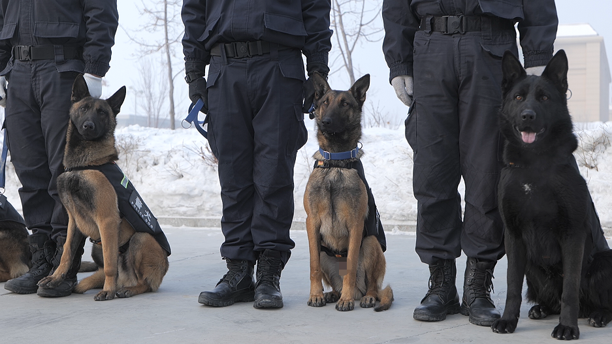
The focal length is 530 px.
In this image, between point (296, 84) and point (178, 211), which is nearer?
point (296, 84)

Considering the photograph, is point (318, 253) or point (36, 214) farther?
point (36, 214)

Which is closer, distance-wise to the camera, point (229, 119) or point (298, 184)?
point (229, 119)

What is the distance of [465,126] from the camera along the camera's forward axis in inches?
110

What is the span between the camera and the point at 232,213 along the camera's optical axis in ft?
10.8

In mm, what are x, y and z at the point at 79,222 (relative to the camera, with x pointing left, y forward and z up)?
(1431, 3336, -322)

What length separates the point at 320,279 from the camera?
10.3 ft

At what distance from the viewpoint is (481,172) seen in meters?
2.75

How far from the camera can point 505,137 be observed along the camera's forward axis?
2549 millimetres

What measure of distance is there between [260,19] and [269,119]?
593 millimetres

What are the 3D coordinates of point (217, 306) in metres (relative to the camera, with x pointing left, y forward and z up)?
(0.52, 3.10, -0.79)

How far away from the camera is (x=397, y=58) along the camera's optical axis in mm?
3037

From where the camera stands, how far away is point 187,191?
25.0ft

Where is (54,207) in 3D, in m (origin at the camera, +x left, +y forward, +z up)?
(1.78, 3.75, -0.25)

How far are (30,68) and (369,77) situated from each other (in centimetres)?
227

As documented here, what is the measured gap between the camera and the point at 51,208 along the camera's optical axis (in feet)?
12.3

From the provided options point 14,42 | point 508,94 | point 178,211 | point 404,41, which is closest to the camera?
point 508,94

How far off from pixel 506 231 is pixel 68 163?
2.63m

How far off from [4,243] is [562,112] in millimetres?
3649

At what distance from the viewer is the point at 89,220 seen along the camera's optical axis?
3311 millimetres

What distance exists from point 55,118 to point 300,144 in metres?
1.65

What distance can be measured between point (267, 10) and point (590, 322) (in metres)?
2.40

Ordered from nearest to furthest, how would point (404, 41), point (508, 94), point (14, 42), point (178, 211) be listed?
1. point (508, 94)
2. point (404, 41)
3. point (14, 42)
4. point (178, 211)
